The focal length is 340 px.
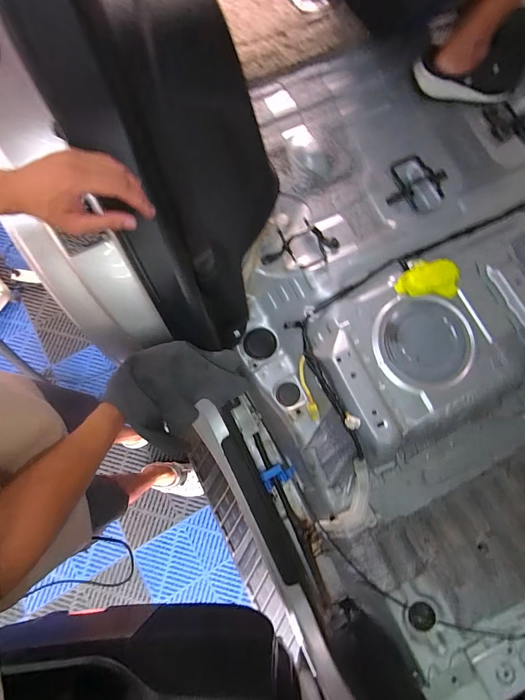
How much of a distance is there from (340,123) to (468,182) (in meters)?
0.313

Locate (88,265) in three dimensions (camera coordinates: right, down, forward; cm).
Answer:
(-26.4, -12.7, 51.3)

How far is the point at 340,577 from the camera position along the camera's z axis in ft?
2.377

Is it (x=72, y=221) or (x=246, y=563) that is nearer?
(x=72, y=221)

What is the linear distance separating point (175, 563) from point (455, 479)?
1033 millimetres

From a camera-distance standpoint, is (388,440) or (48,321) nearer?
(388,440)

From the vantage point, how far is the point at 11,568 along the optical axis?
0.325m

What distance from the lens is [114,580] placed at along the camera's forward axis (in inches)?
46.92

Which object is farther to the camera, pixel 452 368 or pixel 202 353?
pixel 452 368

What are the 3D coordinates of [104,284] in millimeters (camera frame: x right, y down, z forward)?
(-249, -103, 535)

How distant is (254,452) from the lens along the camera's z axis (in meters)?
0.792

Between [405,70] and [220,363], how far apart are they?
789 mm

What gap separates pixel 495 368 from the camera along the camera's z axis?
0.665 m

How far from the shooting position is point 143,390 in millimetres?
542

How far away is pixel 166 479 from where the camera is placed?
1.238 meters

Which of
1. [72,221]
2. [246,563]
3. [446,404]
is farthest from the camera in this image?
[246,563]

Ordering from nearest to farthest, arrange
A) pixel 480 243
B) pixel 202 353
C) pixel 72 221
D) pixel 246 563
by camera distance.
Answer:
pixel 72 221 < pixel 202 353 < pixel 480 243 < pixel 246 563

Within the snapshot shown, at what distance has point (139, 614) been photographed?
1.969 feet

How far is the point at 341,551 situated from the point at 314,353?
1.399 feet

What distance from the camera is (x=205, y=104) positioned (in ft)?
1.806

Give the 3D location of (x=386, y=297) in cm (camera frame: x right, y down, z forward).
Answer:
(25.4, -10.7, 69.4)

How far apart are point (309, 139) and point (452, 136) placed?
327 millimetres

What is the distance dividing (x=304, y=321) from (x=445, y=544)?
54.0 centimetres
